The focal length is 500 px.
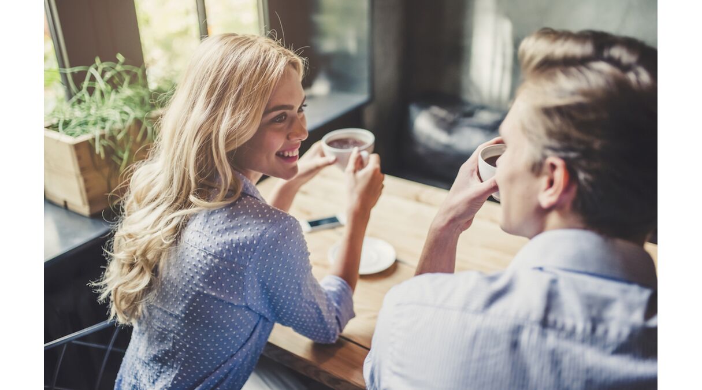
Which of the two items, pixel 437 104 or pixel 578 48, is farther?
pixel 437 104

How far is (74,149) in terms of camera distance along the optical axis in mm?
1224

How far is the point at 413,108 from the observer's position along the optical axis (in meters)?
2.45

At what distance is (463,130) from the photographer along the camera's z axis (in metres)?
2.19

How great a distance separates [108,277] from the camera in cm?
99

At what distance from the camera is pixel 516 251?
1178 mm

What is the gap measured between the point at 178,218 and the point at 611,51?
26.1 inches

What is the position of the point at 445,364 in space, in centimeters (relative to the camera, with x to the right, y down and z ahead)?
(10, 18, 52)

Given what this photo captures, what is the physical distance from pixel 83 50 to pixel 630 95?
1.32 meters

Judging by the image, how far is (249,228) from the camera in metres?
0.83

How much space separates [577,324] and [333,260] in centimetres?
74

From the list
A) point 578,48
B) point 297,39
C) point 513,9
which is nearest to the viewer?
point 578,48

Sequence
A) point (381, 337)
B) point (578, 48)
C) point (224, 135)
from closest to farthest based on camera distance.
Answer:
1. point (578, 48)
2. point (381, 337)
3. point (224, 135)

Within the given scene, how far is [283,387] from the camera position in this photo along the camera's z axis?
1072 millimetres

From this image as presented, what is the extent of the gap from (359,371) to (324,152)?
43 centimetres

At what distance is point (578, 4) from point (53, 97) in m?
1.94

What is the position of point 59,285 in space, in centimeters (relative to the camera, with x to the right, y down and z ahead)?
(-74, 23, 128)

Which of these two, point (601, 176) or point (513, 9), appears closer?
point (601, 176)

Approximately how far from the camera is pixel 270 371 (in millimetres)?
1103

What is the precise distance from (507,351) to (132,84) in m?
1.21

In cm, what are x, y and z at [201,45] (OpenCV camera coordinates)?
(-23, -23, 76)

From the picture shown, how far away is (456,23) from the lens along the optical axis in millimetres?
2498
